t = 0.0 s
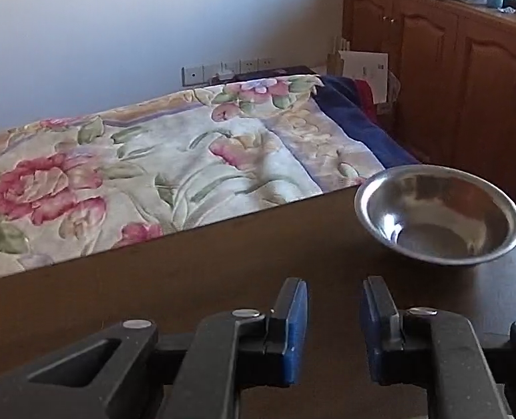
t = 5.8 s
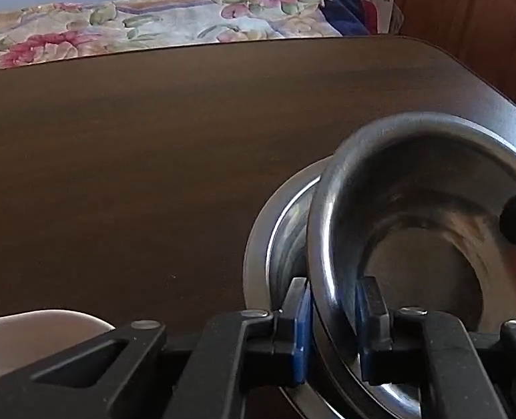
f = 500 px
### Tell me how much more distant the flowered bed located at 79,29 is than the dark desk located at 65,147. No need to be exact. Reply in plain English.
That's about 0.8 meters.

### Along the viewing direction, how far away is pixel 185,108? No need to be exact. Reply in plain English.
0.3 meters or so.

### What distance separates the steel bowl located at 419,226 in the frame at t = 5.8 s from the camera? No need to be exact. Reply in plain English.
About 0.2 meters.

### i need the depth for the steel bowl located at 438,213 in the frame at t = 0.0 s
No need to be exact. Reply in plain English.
Estimated at 0.4 meters.

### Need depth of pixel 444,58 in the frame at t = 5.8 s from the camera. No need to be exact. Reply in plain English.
Estimated at 0.5 meters.

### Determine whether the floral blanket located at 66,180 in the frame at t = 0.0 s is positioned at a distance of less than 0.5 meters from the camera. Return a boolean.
False

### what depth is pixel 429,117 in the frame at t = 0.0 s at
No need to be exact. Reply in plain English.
Roughly 1.7 meters from the viewpoint.

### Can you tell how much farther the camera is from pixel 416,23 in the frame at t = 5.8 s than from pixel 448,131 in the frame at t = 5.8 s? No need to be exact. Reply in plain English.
Something like 1.5 meters.

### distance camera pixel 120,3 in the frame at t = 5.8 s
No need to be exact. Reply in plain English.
1.2 meters or so.

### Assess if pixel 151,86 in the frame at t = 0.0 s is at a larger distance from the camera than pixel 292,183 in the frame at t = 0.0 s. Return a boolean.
True

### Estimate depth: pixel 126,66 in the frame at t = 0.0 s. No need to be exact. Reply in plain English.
1.9 meters from the camera.

